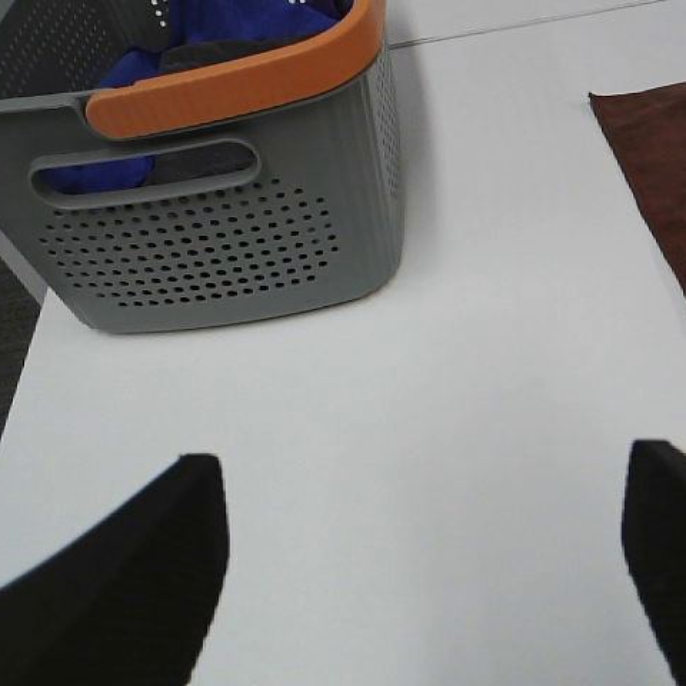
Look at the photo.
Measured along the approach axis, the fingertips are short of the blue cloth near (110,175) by thirty-two centimetres.
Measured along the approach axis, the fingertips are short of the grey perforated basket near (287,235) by thirty-one centimetres.
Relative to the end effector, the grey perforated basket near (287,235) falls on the left.
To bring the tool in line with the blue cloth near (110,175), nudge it left.
